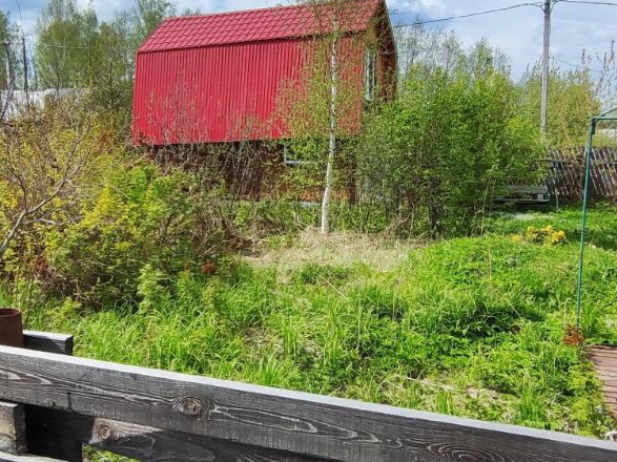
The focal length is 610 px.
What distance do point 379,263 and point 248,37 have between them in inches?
405

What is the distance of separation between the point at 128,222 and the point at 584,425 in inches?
181

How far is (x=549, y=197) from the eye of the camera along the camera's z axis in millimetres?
19442

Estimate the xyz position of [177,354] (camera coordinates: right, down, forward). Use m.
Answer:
(-1.02, 0.96, 4.68)

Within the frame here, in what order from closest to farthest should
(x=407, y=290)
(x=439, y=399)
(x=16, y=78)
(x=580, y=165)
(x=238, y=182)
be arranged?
(x=439, y=399) < (x=16, y=78) < (x=407, y=290) < (x=238, y=182) < (x=580, y=165)

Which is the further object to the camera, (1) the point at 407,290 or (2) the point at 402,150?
(2) the point at 402,150

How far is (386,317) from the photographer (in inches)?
236

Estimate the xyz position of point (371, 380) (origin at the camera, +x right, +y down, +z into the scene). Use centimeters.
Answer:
(50, 119, 476)

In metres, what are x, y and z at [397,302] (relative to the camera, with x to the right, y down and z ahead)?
(0.92, 0.75, 6.25)

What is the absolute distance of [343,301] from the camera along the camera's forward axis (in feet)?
20.1

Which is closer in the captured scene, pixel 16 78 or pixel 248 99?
pixel 16 78

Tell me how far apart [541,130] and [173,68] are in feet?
39.5

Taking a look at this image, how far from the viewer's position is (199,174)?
28.8 ft

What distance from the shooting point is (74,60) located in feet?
110

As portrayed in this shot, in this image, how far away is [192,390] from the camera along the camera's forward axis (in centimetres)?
150

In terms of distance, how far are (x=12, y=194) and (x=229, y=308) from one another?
8.05ft

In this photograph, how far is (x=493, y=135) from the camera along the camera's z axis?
12.7 metres

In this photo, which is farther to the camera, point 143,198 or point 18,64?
point 143,198

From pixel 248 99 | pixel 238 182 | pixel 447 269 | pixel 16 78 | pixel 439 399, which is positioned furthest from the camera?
pixel 248 99

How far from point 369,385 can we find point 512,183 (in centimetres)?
1407

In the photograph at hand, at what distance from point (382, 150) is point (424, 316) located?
6.58 metres

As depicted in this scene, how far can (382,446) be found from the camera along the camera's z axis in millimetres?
1327

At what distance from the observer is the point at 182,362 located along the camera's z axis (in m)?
4.61
